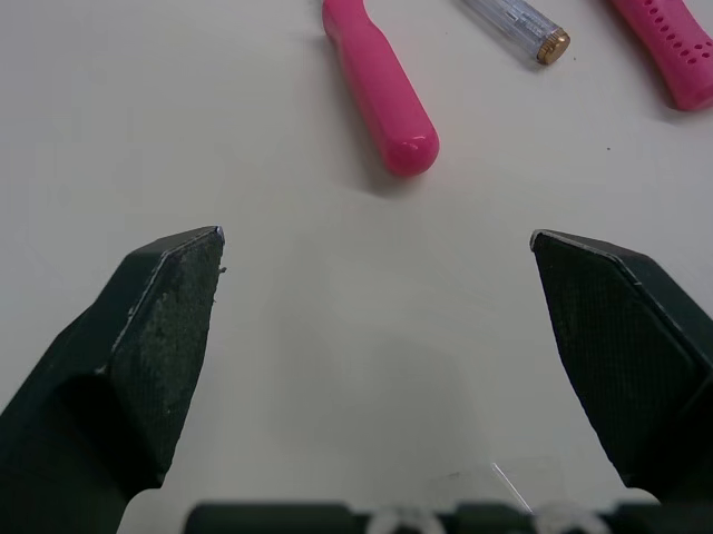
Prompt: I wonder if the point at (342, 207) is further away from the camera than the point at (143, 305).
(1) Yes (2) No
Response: (1)

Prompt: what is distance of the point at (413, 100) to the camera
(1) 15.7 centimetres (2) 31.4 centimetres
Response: (1)

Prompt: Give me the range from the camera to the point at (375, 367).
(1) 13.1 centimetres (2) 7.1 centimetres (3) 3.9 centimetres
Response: (1)

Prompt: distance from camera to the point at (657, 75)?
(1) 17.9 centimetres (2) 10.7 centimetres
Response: (1)

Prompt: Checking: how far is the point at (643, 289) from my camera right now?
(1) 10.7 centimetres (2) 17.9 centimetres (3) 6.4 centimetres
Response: (3)

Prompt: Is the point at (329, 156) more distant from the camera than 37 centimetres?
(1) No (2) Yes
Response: (1)

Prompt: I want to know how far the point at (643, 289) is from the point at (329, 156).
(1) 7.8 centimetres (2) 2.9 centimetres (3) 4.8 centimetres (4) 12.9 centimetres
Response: (4)

